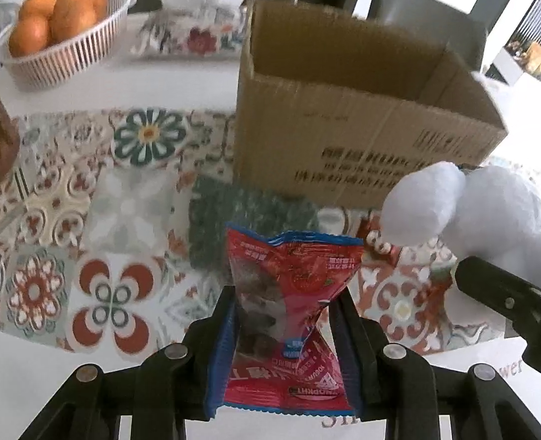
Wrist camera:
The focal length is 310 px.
is the open cardboard box near (353, 113) nearer to camera compared to pixel (489, 240)
=> no
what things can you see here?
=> a red packet with blue edges, a cardboard box, a floral cloth, a basket with round orange-brown things, black gripper parts
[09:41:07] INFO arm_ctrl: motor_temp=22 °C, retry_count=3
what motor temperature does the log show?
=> the log shows a motor temperature of 22 °c.
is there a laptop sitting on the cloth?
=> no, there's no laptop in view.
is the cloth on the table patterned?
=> yes, it is
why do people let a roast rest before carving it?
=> resting lets the juices settle back into the meat so less runs out when you cut it.
